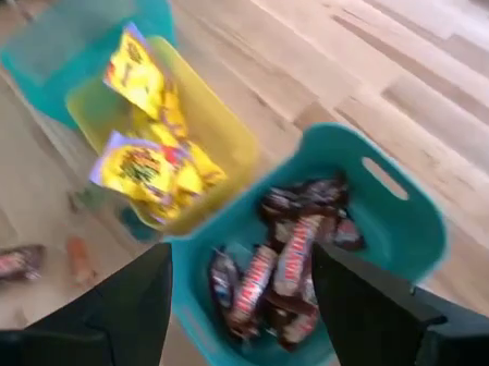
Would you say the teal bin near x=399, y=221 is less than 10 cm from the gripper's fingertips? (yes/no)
no
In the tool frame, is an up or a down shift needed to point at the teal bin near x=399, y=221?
down
